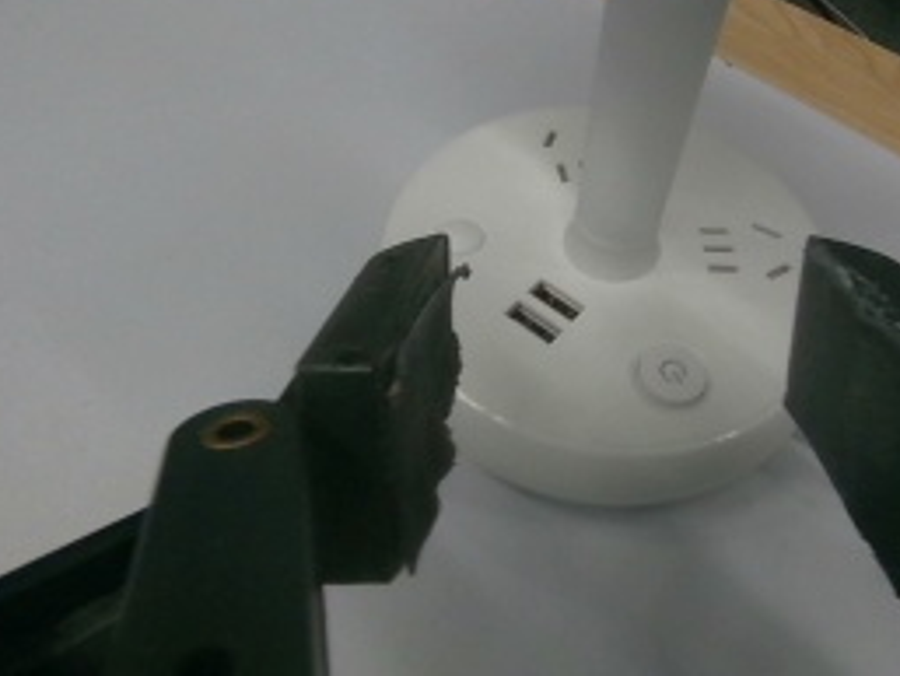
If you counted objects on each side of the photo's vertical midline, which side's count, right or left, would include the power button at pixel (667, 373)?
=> right
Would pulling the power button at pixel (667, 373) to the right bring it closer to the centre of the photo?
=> no
